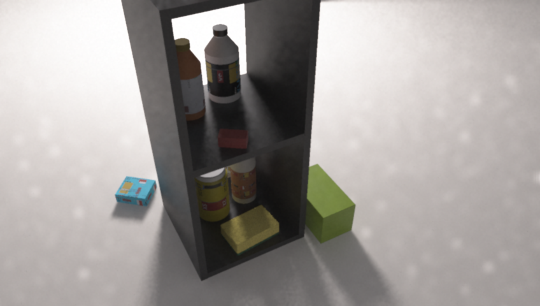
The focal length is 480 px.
In the actual world, the sponge seen at column 249, row 229 is how far from the bottle seen at column 190, row 80? (Unit: cm) Number only.
36.7
Tell which is farther away: the jar seen at column 213, row 195 or the bottle seen at column 190, row 80.
jar
Tell me: the block seen at column 233, row 138 or the sponge seen at column 249, row 229, which is nearer the camera?
block
Tell me: the spot at pixel column 172, row 2 or the spot at pixel column 314, row 153, which is nearer the camera?
spot at pixel column 172, row 2
What distance separates the block seen at column 233, row 138 from the jar seen at column 213, row 195? (Unit: cm) Number only.
24.4
